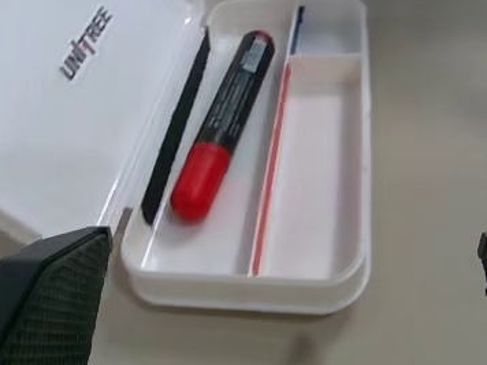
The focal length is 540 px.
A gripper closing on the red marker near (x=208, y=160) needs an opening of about 17 mm.
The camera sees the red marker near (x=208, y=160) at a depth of 216 mm.
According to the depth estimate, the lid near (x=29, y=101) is 183 mm from the camera.
